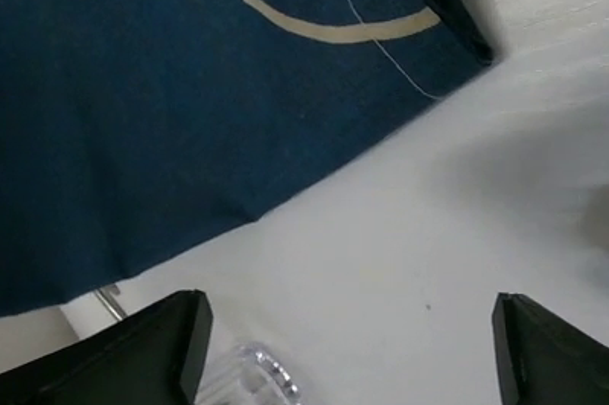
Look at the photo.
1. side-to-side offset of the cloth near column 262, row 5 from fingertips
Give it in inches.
1.2in left.
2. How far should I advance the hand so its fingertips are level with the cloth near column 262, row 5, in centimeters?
That'd be 9.2cm.
